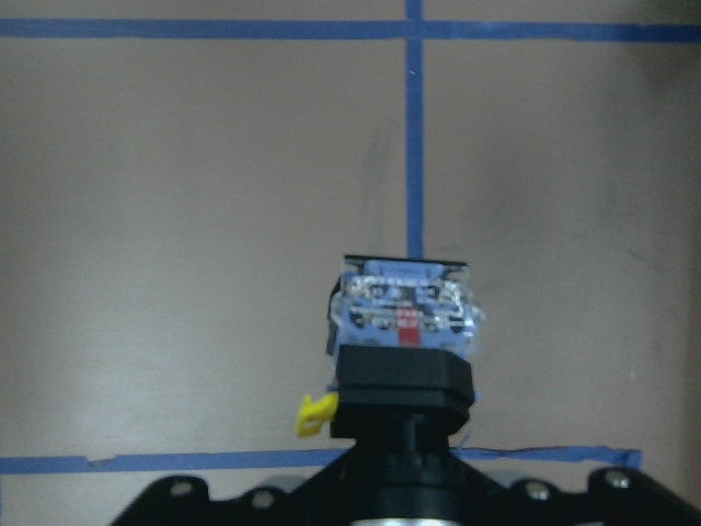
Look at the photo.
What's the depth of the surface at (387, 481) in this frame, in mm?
About 107 mm.
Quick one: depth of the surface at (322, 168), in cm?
28.0 cm from the camera.
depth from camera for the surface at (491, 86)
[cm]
Maybe 28.2 cm.
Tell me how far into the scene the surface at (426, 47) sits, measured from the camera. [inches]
That's 10.9 in.
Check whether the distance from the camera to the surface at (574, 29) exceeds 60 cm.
no
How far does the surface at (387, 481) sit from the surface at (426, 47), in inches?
Best guess: 9.4 in.
